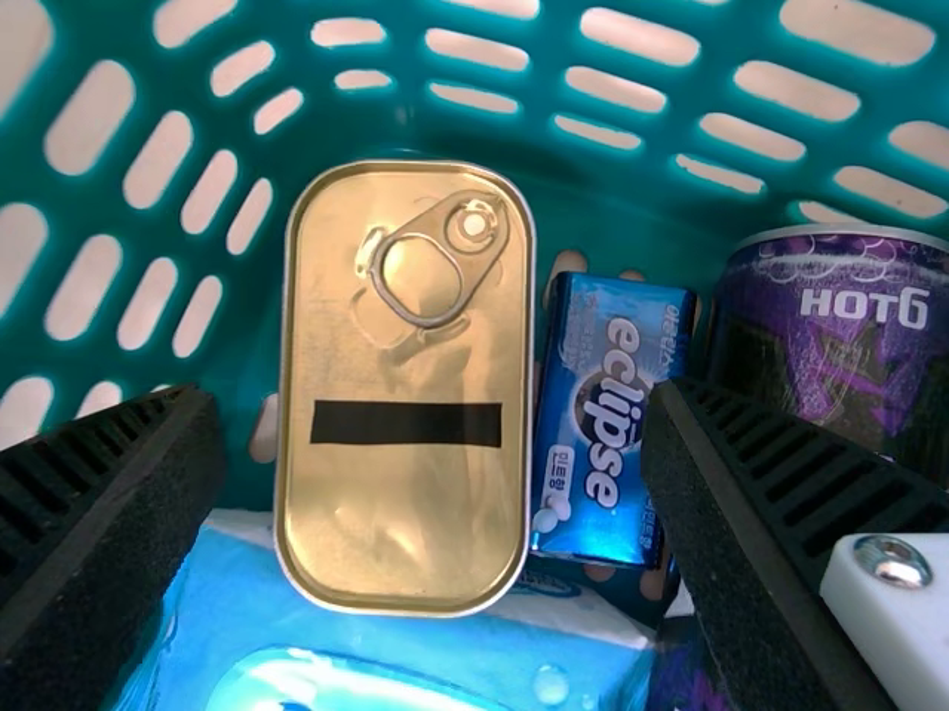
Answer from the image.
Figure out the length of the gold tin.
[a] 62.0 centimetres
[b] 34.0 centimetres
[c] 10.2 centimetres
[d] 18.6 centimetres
c
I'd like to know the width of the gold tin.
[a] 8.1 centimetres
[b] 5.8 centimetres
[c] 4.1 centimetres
b
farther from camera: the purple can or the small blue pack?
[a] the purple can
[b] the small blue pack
b
